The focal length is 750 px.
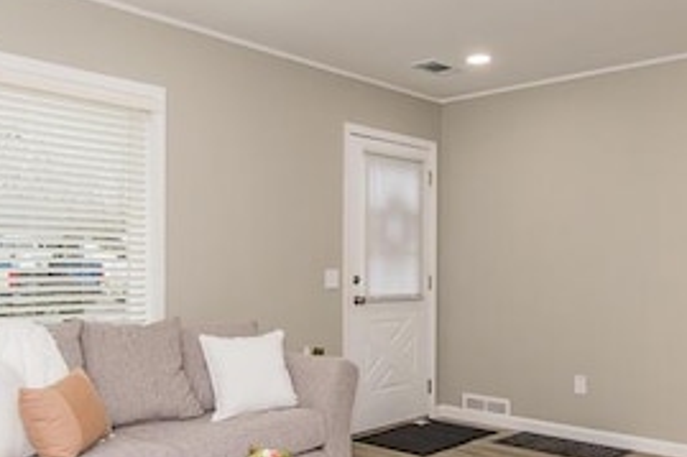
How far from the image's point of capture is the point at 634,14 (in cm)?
412

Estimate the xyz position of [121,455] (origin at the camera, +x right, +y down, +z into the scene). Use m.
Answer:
(-0.88, 0.89, 2.84)

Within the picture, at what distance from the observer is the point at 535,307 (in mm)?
5482

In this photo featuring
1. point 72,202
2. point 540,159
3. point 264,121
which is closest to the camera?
point 72,202

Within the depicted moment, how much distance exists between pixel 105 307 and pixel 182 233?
0.59 m

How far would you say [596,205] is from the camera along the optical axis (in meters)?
5.24

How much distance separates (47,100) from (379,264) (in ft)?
8.90

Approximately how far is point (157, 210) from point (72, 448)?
1598 mm

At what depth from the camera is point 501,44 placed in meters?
4.64

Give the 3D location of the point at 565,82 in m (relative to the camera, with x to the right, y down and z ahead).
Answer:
(1.56, -1.01, 5.43)

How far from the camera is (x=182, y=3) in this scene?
3885 millimetres

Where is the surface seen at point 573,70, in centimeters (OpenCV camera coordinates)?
(156, -107, 526)

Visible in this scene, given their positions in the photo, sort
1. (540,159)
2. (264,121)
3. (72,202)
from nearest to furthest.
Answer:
(72,202) → (264,121) → (540,159)

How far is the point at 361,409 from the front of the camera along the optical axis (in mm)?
5267

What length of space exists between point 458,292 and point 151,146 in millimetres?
2852

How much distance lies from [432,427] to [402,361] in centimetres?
54

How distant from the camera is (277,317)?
4651 millimetres

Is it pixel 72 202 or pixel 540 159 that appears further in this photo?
pixel 540 159

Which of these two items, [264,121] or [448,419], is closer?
[264,121]

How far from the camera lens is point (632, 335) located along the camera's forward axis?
16.5ft

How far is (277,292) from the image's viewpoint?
183 inches

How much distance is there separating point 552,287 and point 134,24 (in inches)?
131
